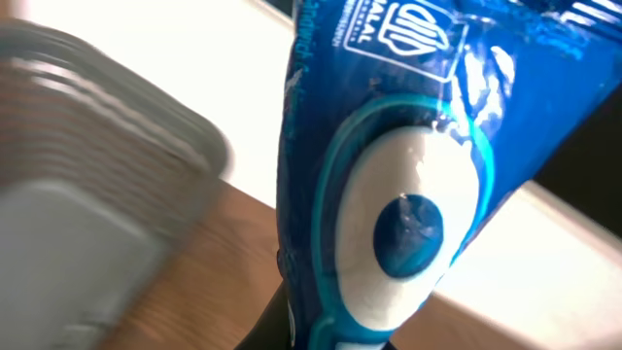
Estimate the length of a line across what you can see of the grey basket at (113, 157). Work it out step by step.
Actual size ≈ 44.2 cm
Edges: (113, 61), (113, 325)
Size in pixels = 325 - 61 = 264 px
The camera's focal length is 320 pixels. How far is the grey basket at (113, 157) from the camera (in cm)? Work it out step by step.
Distance = focal length × actual size / size in pixels = 320 × 44.2 / 264 = 53.6 cm
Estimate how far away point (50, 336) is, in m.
0.392
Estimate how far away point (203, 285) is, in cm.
55.9
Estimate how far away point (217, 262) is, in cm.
60.0
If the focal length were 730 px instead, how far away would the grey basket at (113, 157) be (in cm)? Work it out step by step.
Distance = focal length × actual size / size in pixels = 730 × 44.2 / 264 = 122.2 cm
